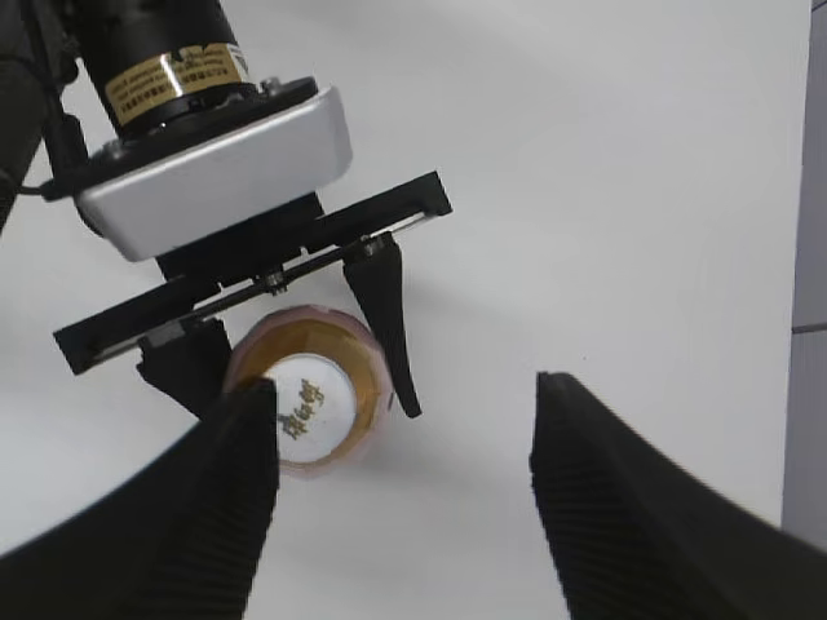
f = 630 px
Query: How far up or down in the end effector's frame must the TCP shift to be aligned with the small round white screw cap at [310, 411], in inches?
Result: down by 1.2 inches
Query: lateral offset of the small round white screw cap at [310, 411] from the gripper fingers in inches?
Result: left by 1.0 inches
